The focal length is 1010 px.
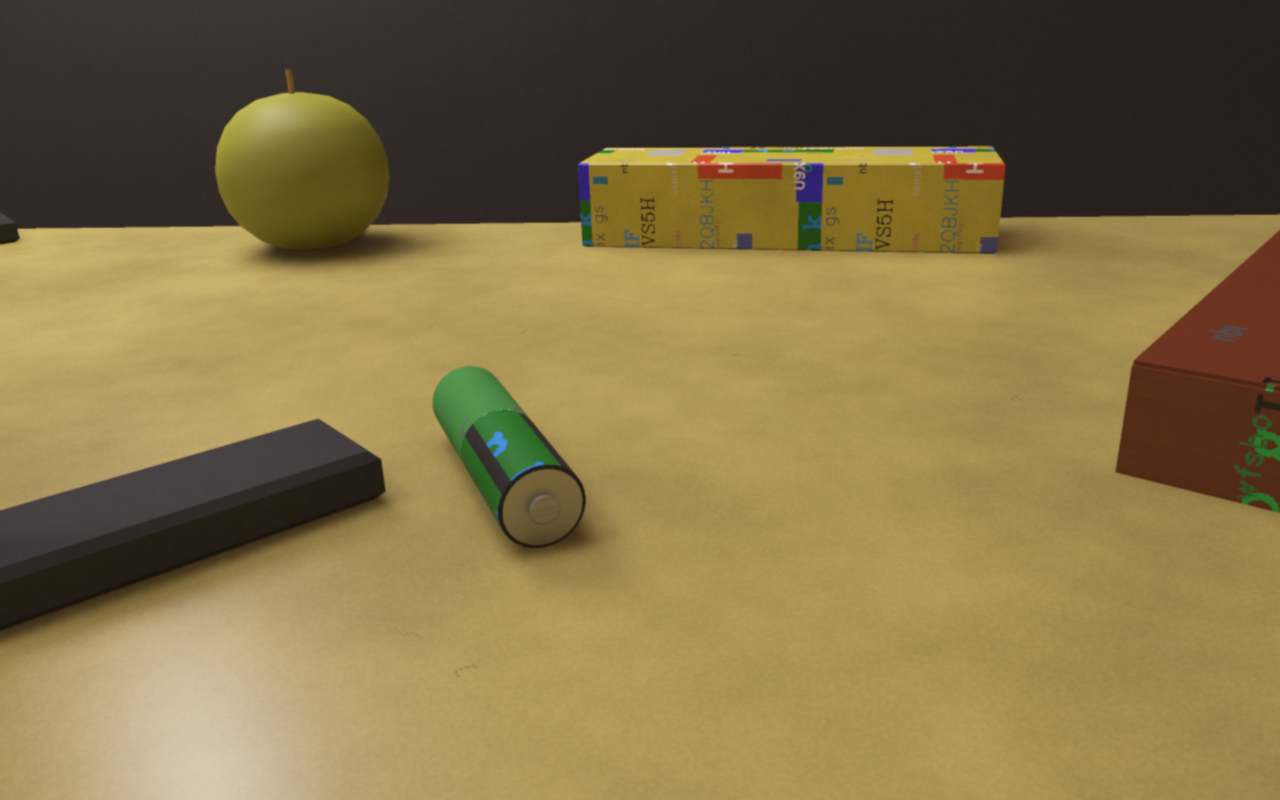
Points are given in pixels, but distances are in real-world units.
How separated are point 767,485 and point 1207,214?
553mm

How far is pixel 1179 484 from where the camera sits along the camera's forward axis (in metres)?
0.218

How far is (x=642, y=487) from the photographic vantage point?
22.7cm

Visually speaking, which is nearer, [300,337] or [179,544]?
[179,544]

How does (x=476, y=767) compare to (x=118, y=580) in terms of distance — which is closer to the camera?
(x=476, y=767)

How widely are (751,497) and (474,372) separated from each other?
76 mm

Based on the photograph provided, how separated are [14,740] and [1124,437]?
218 mm

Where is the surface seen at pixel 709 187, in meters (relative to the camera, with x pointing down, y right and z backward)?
(-0.091, 0.030, -0.430)

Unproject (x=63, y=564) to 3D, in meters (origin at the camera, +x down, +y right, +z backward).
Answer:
(0.030, -0.106, -0.185)

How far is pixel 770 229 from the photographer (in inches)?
16.98

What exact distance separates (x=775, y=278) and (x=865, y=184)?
63mm

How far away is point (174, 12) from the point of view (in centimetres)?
66.9

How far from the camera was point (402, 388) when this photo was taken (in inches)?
11.50

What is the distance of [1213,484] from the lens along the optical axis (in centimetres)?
21.3

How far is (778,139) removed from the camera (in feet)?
2.154

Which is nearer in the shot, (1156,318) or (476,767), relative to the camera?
(476,767)

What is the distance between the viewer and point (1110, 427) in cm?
24.9
